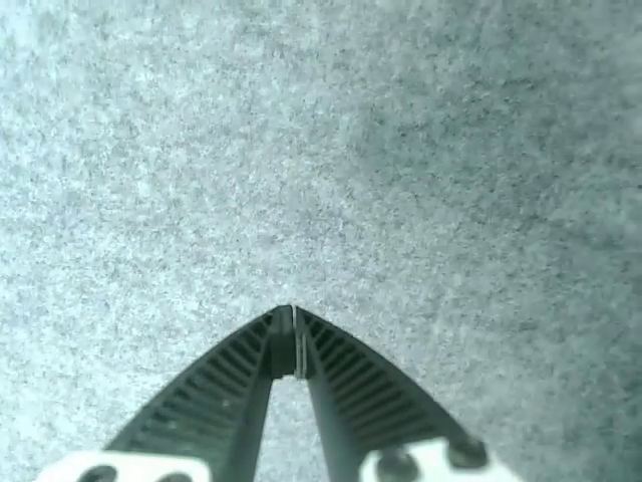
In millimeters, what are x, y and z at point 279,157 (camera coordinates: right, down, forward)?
(-16, -35, 188)

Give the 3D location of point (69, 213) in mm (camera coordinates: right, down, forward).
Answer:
(-109, -13, 199)

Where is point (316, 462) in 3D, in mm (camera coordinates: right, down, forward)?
(-1, 111, 229)

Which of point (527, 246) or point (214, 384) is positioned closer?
point (214, 384)

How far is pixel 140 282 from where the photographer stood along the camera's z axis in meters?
0.207

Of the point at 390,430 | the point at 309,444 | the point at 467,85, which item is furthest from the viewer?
the point at 309,444

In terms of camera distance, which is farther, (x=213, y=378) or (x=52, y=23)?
(x=52, y=23)

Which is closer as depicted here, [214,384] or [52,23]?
[214,384]

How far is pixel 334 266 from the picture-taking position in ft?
0.657

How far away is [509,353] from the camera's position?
20.9cm

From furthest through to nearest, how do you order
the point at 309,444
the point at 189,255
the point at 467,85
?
the point at 309,444 → the point at 189,255 → the point at 467,85

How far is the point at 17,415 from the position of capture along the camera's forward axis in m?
0.228

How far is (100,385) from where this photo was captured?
0.727ft

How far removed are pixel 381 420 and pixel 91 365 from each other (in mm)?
181

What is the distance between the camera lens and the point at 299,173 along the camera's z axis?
189mm

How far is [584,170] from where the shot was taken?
18.4 cm

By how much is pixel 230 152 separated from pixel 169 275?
0.207ft

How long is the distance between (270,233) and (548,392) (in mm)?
149

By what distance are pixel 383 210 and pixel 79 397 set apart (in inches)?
6.83

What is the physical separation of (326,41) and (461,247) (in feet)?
0.331

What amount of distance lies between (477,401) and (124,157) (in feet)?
0.636

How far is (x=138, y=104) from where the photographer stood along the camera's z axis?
185 millimetres

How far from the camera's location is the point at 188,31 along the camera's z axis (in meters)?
0.177
